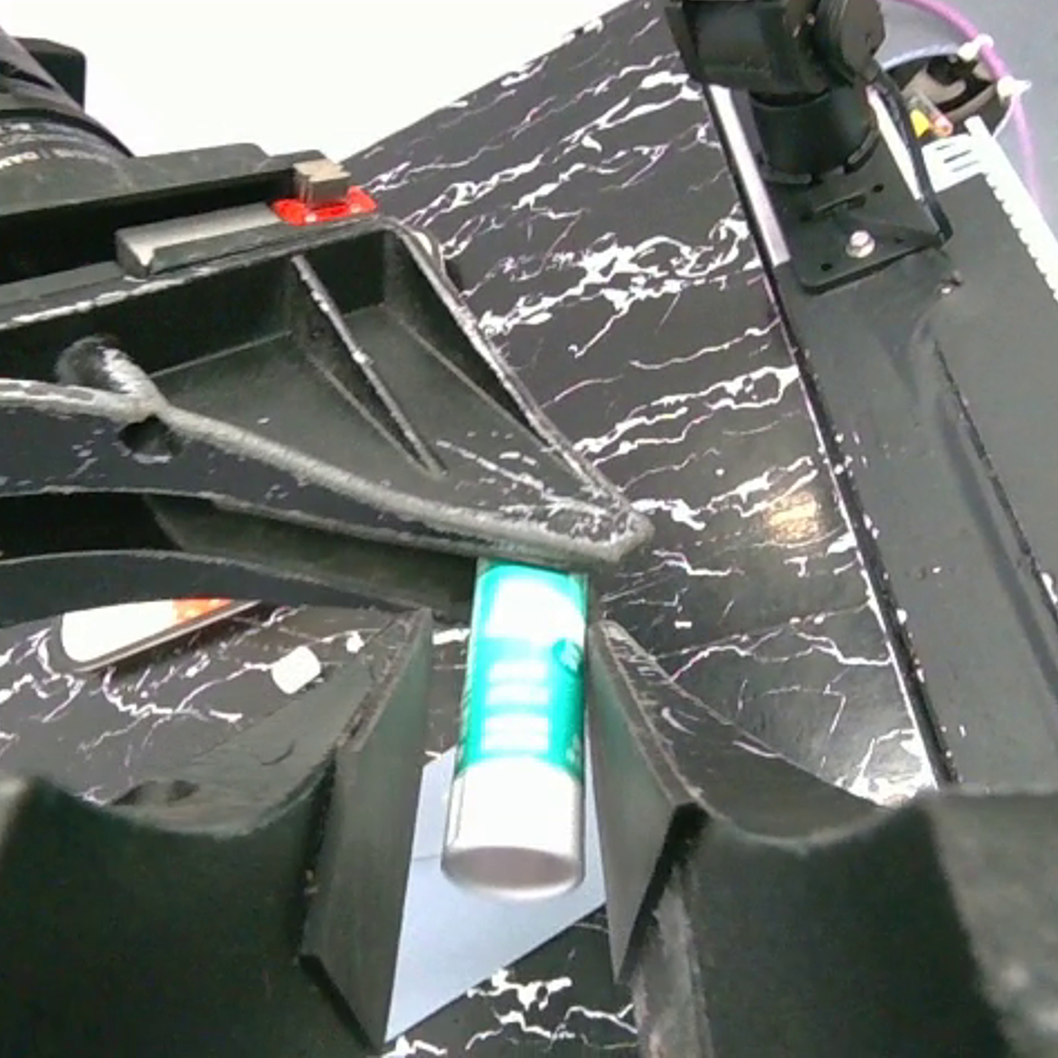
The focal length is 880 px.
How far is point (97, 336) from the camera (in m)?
0.136
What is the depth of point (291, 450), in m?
0.137
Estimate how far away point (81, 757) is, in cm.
59.1
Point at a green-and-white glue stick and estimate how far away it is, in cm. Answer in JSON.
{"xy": [515, 810], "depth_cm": 11.1}
